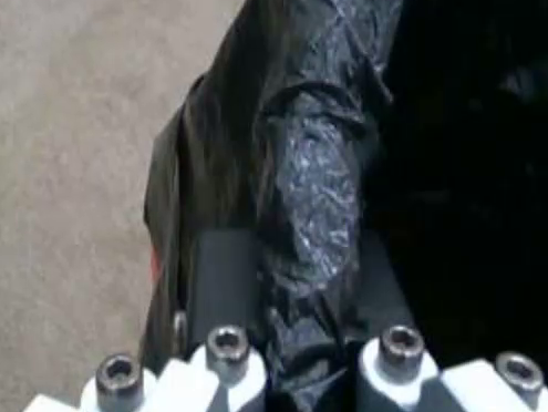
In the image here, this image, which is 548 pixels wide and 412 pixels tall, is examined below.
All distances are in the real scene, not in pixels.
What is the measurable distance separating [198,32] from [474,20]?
23.93 inches

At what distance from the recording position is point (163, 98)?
0.65 m

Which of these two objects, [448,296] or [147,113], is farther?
[147,113]

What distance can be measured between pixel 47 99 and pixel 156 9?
0.22 metres

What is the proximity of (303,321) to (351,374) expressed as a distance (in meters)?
0.01

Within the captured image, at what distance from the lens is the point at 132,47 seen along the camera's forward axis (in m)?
0.67

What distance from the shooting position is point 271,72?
110 mm

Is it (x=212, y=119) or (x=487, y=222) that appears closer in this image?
(x=212, y=119)

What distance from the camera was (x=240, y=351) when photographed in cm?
8.6

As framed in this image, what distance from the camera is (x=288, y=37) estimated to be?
0.11m

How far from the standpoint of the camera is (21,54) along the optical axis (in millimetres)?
587

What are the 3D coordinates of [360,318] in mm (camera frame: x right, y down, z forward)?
(14, 14, 92)

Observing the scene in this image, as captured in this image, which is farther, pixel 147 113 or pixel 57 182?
pixel 147 113

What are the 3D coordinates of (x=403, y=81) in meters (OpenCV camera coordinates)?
(0.044, -0.032, 0.191)

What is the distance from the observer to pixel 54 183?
1.696 ft

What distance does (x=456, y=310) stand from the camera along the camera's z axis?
0.834ft

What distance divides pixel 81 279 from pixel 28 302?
0.161ft

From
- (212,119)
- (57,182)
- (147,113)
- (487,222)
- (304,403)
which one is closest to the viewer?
(304,403)

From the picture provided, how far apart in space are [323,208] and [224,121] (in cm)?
4.4

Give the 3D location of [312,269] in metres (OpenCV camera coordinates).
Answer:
(0.006, 0.008, 0.092)

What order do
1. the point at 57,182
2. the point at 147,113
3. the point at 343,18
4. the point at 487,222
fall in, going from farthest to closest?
the point at 147,113 → the point at 57,182 → the point at 487,222 → the point at 343,18

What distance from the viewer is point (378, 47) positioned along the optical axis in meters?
0.11

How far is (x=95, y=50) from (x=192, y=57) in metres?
0.13
